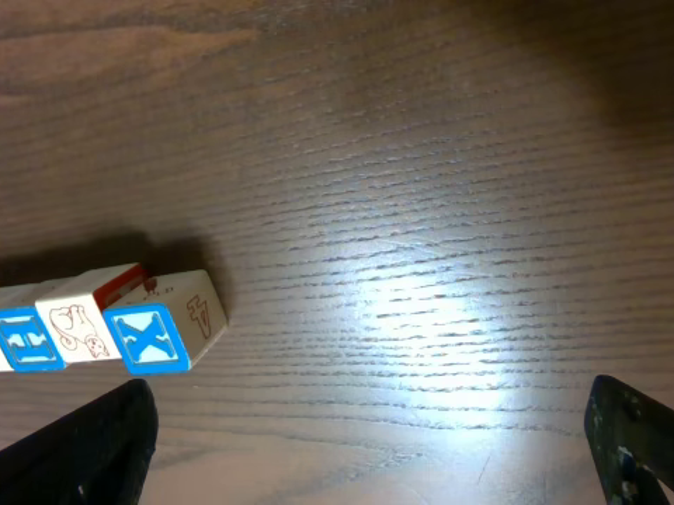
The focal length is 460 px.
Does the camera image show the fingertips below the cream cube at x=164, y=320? yes
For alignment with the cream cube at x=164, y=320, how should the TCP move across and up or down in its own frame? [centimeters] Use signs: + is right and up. -7, -2
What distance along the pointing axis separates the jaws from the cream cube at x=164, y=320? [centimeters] 7
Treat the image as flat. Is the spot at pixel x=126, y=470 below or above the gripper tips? below
